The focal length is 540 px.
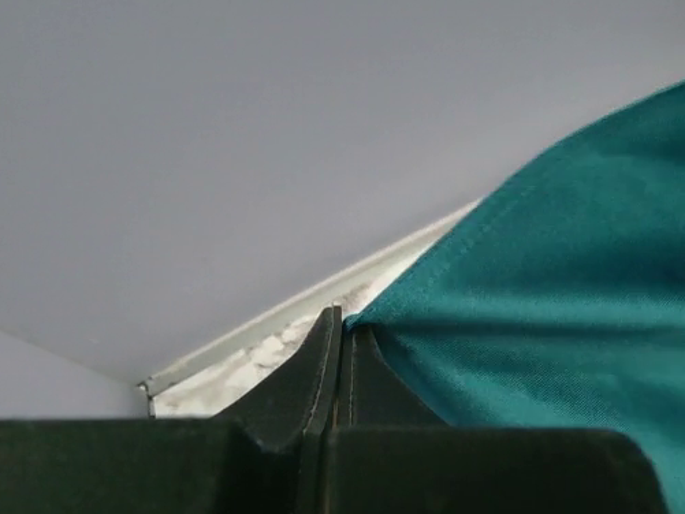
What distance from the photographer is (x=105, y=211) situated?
50.0cm

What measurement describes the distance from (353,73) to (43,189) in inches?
11.07

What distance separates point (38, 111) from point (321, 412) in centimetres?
41.9

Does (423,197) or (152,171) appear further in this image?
(423,197)

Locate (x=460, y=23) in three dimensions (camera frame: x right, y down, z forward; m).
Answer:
(0.102, -0.202, 0.458)

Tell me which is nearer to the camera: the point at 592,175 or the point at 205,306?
the point at 592,175

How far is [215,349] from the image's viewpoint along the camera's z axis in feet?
2.304

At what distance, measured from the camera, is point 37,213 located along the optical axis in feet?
1.577

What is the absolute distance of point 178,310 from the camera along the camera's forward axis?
641mm

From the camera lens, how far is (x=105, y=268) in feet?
1.825

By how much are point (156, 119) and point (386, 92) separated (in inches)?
7.92

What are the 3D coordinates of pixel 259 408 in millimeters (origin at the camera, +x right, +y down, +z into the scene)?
(-13, 24, 84)

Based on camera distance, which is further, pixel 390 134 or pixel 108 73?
pixel 390 134

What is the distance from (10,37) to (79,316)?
32.1 cm

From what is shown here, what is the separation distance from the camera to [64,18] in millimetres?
368

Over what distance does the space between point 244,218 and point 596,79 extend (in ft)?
1.317

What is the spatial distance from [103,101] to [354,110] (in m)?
0.210

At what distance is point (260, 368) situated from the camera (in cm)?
65.6

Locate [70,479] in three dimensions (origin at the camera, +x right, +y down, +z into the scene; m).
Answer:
(-0.016, 0.013, 0.033)

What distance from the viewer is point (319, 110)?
48.5 cm

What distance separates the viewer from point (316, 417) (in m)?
0.080

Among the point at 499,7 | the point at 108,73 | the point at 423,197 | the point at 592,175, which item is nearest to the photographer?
the point at 592,175

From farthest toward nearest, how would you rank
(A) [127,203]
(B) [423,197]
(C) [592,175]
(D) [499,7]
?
1. (B) [423,197]
2. (A) [127,203]
3. (D) [499,7]
4. (C) [592,175]
